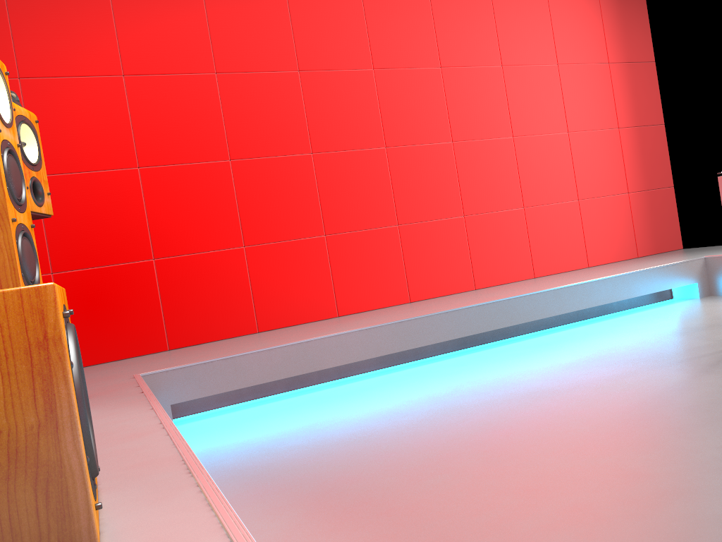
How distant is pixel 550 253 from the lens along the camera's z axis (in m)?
4.45

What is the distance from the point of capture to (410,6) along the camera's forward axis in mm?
4088

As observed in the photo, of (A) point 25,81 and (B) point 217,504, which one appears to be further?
(A) point 25,81

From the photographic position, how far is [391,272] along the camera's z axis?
12.9 ft

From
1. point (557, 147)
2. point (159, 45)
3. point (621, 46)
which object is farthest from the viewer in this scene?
point (621, 46)

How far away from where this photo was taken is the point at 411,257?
4.01 metres

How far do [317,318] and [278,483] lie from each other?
202cm

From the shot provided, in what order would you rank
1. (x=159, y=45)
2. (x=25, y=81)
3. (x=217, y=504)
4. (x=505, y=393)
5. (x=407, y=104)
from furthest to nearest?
(x=407, y=104) → (x=159, y=45) → (x=25, y=81) → (x=505, y=393) → (x=217, y=504)

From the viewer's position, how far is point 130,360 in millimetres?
3179

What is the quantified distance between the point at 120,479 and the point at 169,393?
1.53 metres

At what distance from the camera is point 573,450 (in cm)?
162

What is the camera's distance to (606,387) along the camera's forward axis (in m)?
2.18

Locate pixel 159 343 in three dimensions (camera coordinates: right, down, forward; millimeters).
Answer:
(-1085, 390, 3370)

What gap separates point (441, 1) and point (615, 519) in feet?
12.3

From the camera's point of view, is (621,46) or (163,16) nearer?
(163,16)

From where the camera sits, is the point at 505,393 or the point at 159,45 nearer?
the point at 505,393

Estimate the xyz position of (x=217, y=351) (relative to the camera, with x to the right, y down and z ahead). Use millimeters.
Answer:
(-687, 383, 2992)

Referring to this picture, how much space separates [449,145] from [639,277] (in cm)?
145

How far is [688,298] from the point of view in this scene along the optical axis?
397 centimetres

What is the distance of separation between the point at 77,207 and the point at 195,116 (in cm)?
81

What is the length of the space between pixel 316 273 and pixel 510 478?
2.38 metres

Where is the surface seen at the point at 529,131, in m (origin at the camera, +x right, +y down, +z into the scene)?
(1.20, -0.99, 4.43)

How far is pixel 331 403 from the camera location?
103 inches
